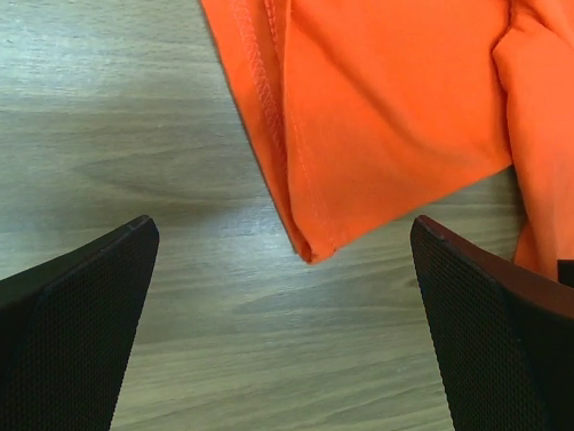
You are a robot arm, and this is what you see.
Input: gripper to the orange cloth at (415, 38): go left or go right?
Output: right
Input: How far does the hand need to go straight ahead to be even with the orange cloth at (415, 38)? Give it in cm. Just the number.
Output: 11.6
